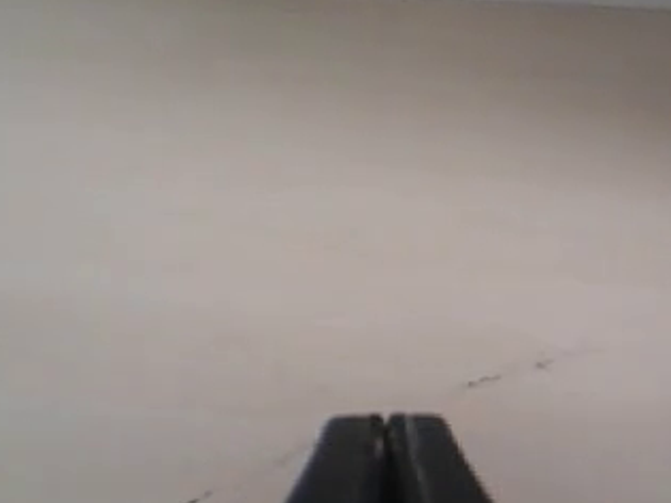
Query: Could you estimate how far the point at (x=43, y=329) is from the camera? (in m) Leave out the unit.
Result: 0.411
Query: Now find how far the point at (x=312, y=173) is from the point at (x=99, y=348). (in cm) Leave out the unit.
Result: 14.5
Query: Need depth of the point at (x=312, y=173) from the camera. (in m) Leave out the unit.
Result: 0.499
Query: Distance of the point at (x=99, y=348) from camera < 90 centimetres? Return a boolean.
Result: true
